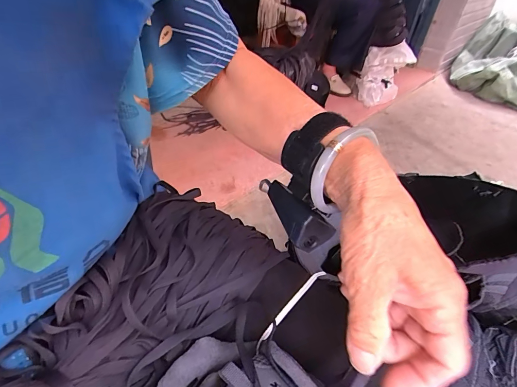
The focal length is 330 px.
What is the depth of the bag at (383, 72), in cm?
153.7
